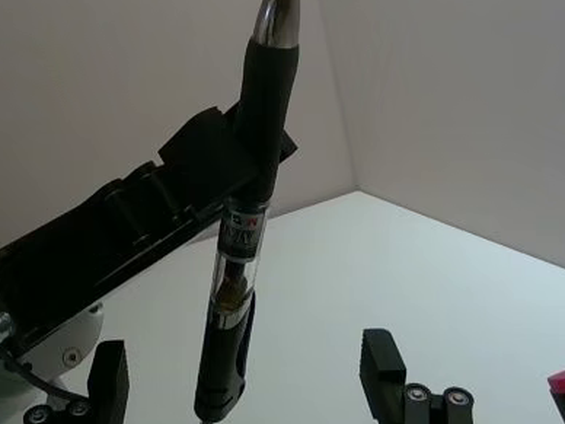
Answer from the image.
Query: Find the distance between the black pen at <248, 219> and the surface at <89, 112>. (Unit: centimetres) Leave out the unit.
Result: 66
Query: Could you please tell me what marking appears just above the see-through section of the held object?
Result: There is small printed lettering, partly red and partly pale, on a dark band.
Query: quick q: the surface at <166, 265> under 200 cm from the cam? (yes/no)
Result: yes
Query: depth of the black pen at <248, 219>
(Unit: centimetres) Leave out the unit.
Result: 14
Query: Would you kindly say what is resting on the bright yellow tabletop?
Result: The flat surface isn't bright yellow; it is a pale, whitish colour.
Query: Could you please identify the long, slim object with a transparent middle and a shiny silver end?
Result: It is a pen.
Query: Out of the surface at <115, 372> and the surface at <471, 66>, which one is the farther away?
Result: surface at <471, 66>
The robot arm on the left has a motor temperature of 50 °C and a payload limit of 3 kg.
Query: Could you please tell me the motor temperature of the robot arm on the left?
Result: It is 50 °C.
